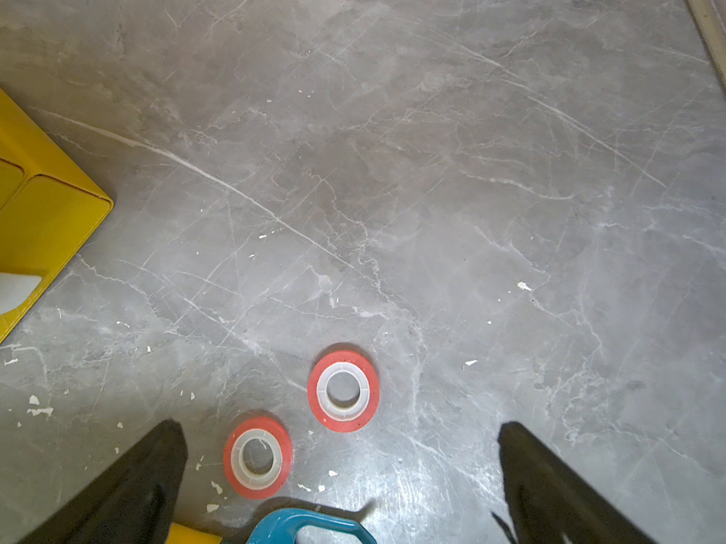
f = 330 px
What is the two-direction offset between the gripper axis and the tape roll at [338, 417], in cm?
right by 0.2; down by 12.9
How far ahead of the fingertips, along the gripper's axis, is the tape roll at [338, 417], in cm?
10.9
